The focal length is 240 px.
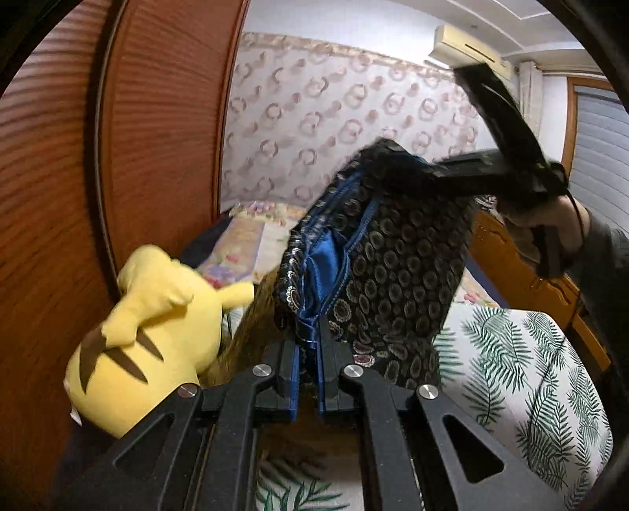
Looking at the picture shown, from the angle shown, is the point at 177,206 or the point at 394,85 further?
the point at 394,85

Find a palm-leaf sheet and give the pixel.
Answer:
[530, 385]

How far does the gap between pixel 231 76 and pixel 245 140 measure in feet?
3.102

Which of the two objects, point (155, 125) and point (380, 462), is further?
point (155, 125)

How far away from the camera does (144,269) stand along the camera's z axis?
332 millimetres

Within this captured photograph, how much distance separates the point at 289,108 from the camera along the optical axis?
154.2 cm

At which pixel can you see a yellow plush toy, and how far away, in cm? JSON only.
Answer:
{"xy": [149, 334], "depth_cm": 30.4}

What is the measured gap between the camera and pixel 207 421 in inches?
2.43

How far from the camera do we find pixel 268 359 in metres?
0.087

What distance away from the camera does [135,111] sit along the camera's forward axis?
0.341m

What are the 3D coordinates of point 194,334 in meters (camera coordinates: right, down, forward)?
(-0.194, 0.119, 0.370)

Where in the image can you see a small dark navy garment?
(392, 255)

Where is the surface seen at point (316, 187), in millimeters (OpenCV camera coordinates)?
(68, -605, 1839)

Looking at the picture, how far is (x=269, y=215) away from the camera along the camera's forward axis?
3.565 ft

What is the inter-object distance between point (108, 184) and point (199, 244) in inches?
18.53

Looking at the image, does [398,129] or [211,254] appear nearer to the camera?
[211,254]

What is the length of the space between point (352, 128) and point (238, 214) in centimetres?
118.3

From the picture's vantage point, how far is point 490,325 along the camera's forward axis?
30.2cm

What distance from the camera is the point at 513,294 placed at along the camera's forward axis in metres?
1.254

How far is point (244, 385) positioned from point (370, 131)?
6.381 ft
